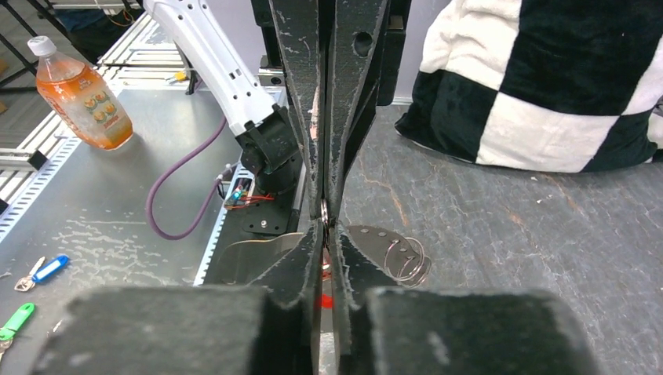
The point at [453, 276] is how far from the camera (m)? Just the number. 0.466
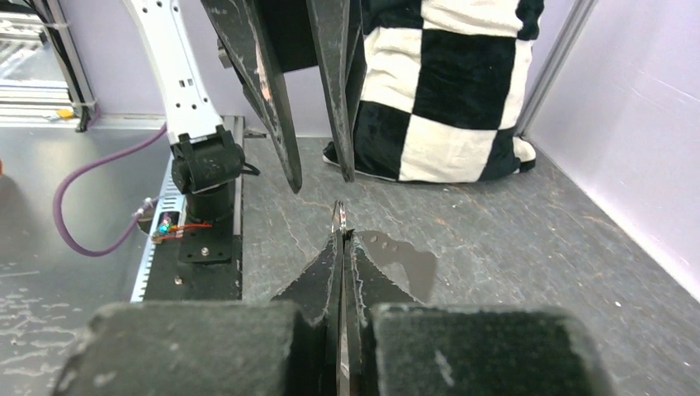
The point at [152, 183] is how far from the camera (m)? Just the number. 0.596
